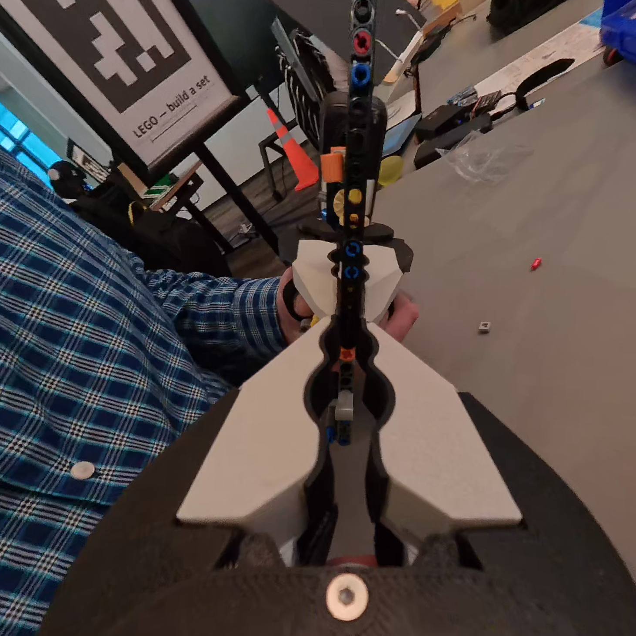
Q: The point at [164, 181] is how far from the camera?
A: 297.0 cm.
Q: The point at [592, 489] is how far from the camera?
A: 16.8 cm.
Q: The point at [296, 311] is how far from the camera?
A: 24.3 cm.
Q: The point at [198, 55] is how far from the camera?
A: 64.1 cm.
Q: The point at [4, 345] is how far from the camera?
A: 21.4 cm.
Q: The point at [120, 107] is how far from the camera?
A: 59.8 cm.
